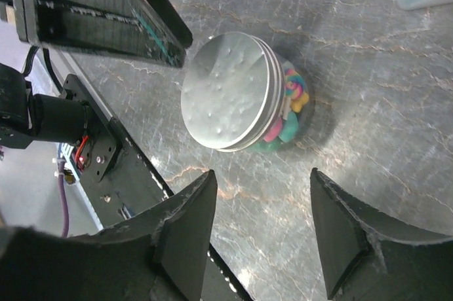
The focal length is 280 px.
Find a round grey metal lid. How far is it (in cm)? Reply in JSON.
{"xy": [225, 85], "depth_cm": 19.5}
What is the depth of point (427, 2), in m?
0.19
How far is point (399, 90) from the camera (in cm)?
19.7
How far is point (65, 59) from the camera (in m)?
0.49
